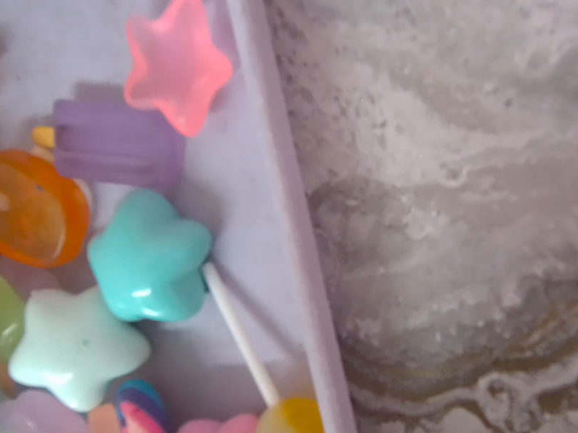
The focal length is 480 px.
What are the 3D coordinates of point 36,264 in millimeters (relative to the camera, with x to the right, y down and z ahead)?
(-50, 10, 108)

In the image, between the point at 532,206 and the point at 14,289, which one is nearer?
the point at 532,206

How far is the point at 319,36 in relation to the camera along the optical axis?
8.6cm

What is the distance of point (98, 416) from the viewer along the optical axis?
0.328ft

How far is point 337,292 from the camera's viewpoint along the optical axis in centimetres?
9.0

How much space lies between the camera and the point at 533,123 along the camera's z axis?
7.1 cm

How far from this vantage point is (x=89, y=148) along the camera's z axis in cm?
10.4

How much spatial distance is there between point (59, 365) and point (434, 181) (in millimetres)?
76

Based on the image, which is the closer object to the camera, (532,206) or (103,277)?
(532,206)

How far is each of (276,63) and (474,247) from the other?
46 mm

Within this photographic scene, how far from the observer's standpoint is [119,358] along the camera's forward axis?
9.8 cm

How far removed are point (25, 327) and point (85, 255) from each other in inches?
0.65

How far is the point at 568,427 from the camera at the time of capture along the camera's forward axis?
0.073 m

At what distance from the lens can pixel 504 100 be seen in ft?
0.240

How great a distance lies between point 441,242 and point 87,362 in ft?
0.227

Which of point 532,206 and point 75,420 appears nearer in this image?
point 532,206

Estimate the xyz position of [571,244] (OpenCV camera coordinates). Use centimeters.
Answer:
(4.5, 0.4, 7.0)

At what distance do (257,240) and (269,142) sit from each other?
0.057 ft

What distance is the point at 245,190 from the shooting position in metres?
0.091

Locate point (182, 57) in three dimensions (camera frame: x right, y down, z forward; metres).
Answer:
(-0.017, -0.025, 0.090)

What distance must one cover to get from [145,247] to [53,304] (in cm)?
2.4
